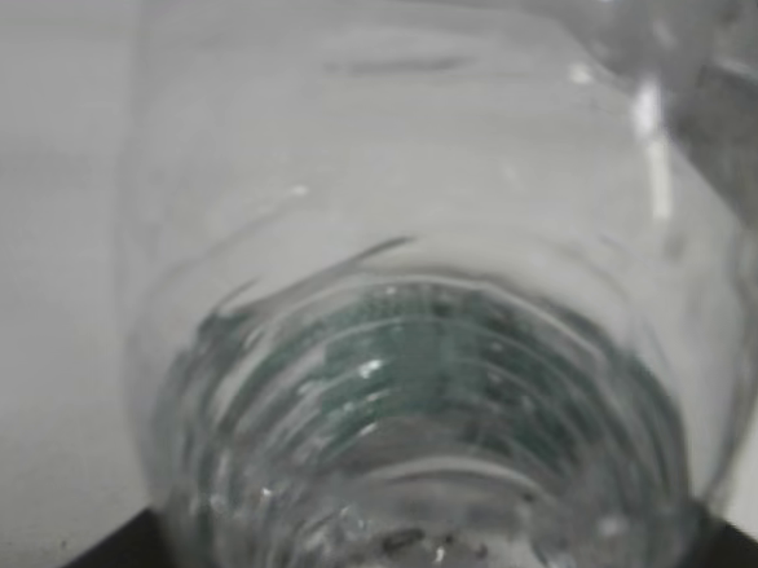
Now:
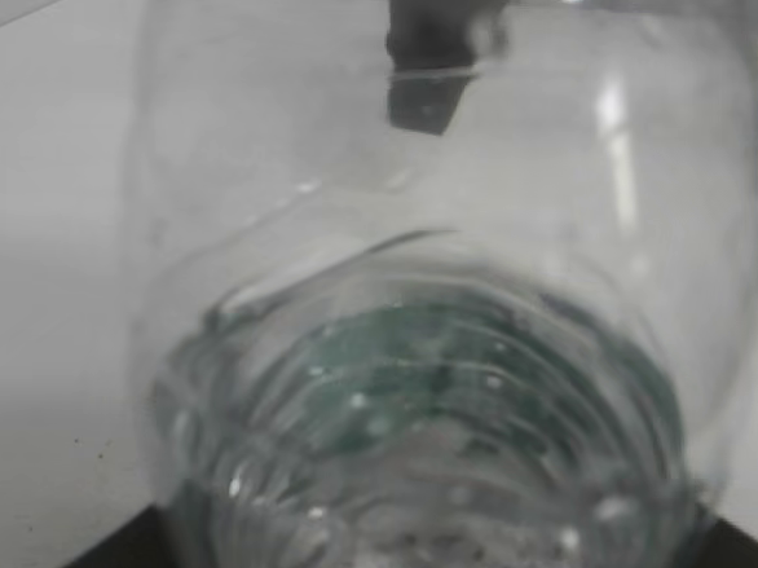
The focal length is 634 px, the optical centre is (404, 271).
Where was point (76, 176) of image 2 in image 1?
out of view
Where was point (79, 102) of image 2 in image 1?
out of view
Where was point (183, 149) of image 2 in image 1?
out of view
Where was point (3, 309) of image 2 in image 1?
out of view
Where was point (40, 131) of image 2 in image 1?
out of view
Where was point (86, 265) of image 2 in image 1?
out of view
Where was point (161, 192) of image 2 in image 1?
out of view
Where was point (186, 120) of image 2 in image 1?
out of view
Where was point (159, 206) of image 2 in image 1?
out of view
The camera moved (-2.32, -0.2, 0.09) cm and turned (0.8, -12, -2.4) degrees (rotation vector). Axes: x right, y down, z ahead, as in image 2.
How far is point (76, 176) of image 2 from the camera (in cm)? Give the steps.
Match in image 1: out of view, so can't triangulate
Depth ≈ 31.4 cm
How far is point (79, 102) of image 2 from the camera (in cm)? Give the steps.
Match in image 1: out of view, so can't triangulate
Depth ≈ 39.0 cm
